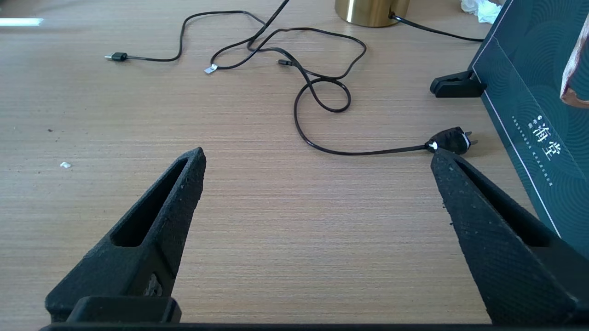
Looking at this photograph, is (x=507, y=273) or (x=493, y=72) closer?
(x=507, y=273)

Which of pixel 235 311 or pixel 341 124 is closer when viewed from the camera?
pixel 235 311

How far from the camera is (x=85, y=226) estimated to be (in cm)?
29.3

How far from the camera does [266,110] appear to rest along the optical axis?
1.247 feet

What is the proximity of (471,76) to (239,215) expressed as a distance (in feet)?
1.154

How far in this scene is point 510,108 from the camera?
34.0 cm

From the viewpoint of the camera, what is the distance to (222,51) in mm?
442

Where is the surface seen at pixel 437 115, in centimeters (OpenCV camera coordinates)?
(17.9, -6.4, 37.6)

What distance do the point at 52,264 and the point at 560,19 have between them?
52.3cm

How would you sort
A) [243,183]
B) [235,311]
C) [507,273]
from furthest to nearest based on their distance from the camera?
[243,183], [235,311], [507,273]

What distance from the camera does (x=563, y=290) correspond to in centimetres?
6.2

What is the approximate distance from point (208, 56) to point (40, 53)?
0.256 meters

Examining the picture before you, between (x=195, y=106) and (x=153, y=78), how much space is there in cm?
8.9

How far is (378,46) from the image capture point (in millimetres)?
450

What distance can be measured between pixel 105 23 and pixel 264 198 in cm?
42.7

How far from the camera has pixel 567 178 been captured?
0.268m

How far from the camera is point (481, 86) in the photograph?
38.2 cm

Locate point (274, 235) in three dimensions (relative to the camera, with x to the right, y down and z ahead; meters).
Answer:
(-0.022, 0.068, 0.291)

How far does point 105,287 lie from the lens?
0.204ft

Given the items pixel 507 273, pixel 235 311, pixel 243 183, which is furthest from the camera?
pixel 243 183

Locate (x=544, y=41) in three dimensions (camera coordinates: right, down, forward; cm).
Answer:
(24.5, -12.3, 29.1)

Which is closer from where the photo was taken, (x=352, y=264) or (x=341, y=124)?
(x=352, y=264)

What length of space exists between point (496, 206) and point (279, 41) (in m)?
0.431
